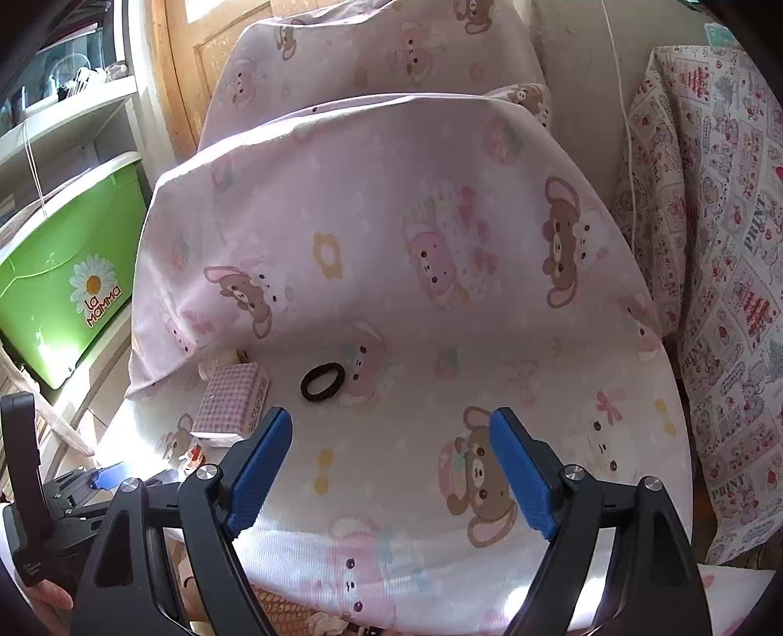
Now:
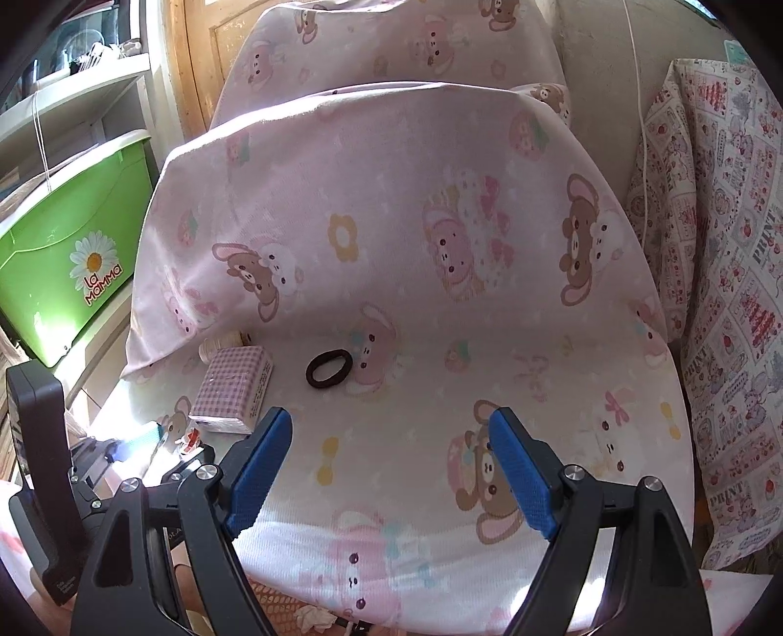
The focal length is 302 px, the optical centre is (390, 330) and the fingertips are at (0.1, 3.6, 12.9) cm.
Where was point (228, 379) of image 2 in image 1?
[226, 396]
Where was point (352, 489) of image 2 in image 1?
[347, 497]
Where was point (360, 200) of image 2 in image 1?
[341, 218]
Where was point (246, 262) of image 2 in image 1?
[237, 283]
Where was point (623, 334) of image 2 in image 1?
[613, 332]
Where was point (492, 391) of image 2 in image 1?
[481, 397]
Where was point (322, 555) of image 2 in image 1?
[320, 561]
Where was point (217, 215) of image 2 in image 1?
[206, 239]
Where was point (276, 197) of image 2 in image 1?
[261, 220]
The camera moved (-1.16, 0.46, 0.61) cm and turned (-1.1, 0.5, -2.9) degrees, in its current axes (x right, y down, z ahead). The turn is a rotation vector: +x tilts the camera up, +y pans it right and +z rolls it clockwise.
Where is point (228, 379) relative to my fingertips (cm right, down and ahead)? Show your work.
In image 1: (226, 396)
Lens distortion: too large to triangulate
Depth ≈ 21.2 cm
Right of the camera ≈ -12.9 cm
Down from the camera ≈ 3.9 cm
Offset = (right, down, depth) − fingertips = (-12.9, 3.9, 21.2) − (0.1, 3.6, 12.9) = (-13.0, 0.3, 8.3) cm
Would the fingertips close on that exact spot? no
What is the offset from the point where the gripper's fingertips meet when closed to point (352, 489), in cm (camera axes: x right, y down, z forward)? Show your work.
In image 1: (347, 497)
Lens distortion: too large to triangulate
Depth ≈ 17.1 cm
Right of the camera ≈ -2.4 cm
Down from the camera ≈ 10.1 cm
Offset = (right, down, depth) − fingertips = (-2.4, 10.1, 17.1) − (0.1, 3.6, 12.9) = (-2.5, 6.5, 4.2) cm
Would the fingertips close on that exact spot? no
